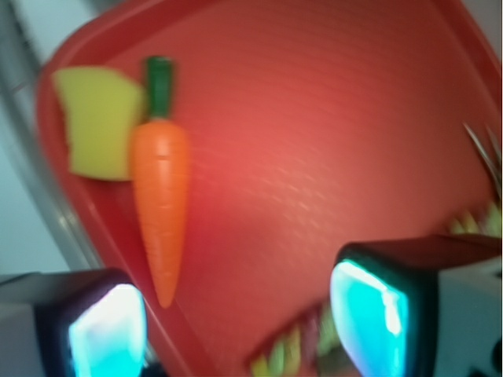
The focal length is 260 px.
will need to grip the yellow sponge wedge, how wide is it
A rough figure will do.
approximately 3 cm
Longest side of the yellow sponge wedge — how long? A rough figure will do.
approximately 5 cm
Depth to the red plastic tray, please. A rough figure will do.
approximately 16 cm
